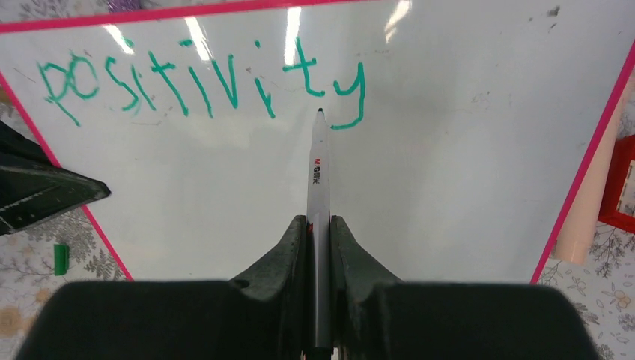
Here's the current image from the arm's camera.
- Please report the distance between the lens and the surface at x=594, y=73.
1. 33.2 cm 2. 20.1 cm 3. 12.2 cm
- 2.
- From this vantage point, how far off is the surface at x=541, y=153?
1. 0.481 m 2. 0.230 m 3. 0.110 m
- 2.
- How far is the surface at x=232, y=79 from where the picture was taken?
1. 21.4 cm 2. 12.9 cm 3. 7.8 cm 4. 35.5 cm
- 1.
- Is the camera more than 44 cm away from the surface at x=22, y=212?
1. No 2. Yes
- 1.
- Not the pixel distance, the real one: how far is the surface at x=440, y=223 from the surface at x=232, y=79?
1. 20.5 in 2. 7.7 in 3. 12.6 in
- 2.
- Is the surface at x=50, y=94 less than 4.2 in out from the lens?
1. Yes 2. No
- 2.
